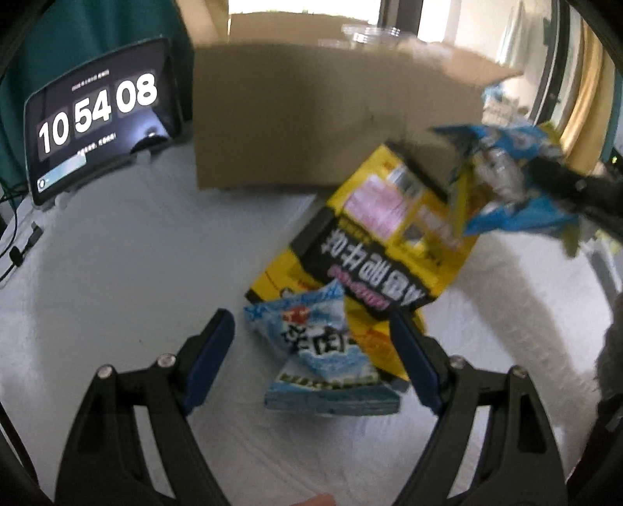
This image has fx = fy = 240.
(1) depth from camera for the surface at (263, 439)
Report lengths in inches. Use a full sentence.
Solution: The surface at (263, 439) is at a depth of 3.5 inches.
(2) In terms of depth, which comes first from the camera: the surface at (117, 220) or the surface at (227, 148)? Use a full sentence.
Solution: Measured from the camera, the closer of the surface at (117, 220) and the surface at (227, 148) is the surface at (227, 148).
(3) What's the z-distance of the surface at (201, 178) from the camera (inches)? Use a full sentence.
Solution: The surface at (201, 178) appears at a camera distance of 6.0 inches.
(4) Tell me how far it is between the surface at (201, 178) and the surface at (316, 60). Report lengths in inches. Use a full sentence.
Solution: From the surface at (201, 178) to the surface at (316, 60) it is 4.5 inches.
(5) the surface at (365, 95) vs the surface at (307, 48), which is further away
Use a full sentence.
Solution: Ranking the surface at (365, 95) and the surface at (307, 48) by depth, the farther comes out as the surface at (365, 95).
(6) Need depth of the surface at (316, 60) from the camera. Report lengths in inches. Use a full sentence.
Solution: The surface at (316, 60) sits 4.8 inches from the camera.
